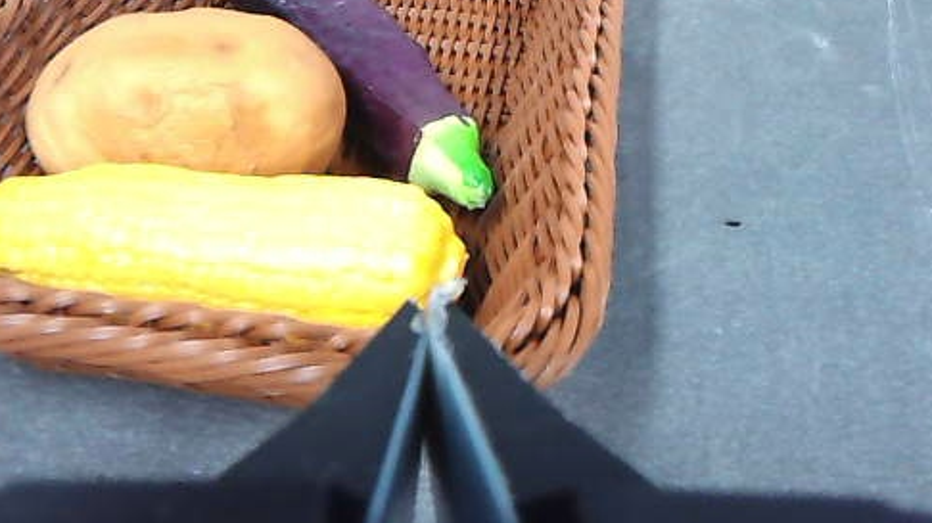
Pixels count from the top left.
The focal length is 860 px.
In the image, should the yellow vegetable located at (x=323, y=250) move up or down to reach the potato?
a: up b: down
a
State which way the yellow vegetable must move sideways for it to be horizontally centred in the photo.
a: left b: right
b
